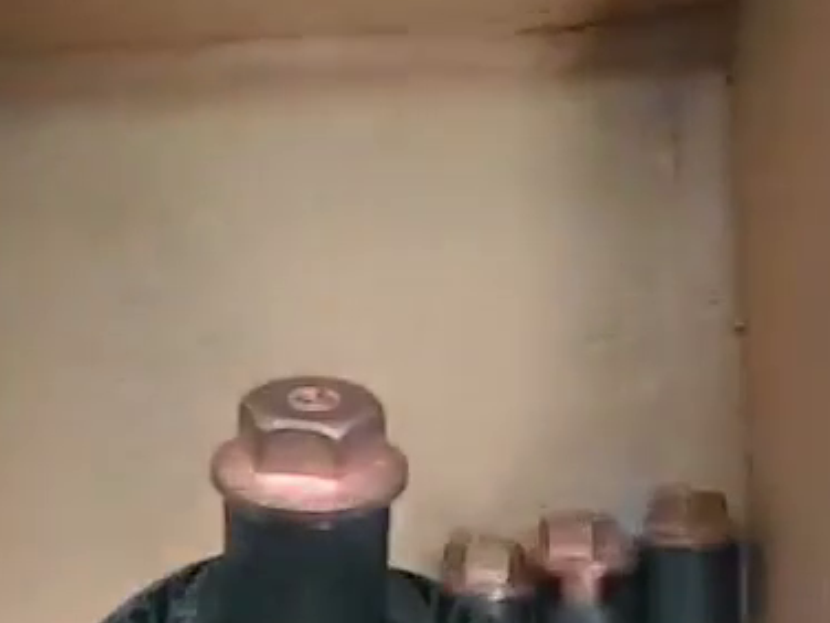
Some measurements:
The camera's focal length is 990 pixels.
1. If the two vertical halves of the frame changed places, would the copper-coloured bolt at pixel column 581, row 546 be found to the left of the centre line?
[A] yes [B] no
[A] yes
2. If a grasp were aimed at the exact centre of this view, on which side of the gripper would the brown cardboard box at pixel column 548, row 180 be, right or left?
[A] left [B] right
[B] right
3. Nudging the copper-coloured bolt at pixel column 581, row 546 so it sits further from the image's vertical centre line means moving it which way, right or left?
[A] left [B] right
[B] right
